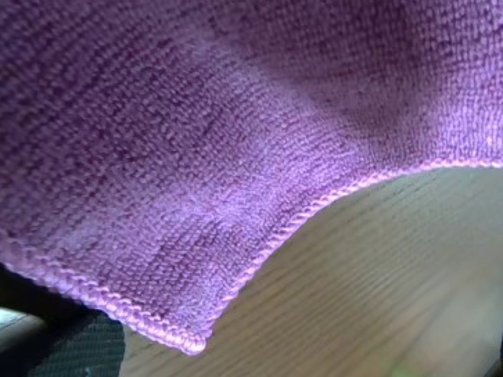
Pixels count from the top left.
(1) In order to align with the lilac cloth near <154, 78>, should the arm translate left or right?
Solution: Left
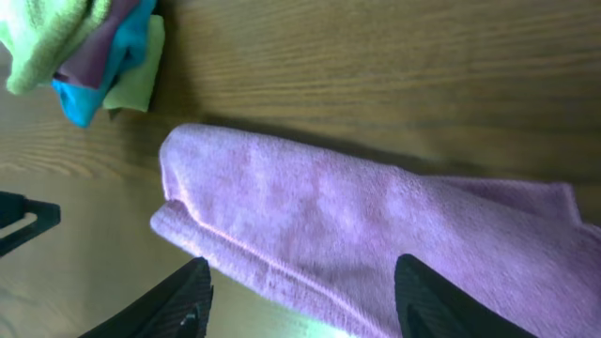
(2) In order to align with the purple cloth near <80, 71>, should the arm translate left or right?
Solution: Left
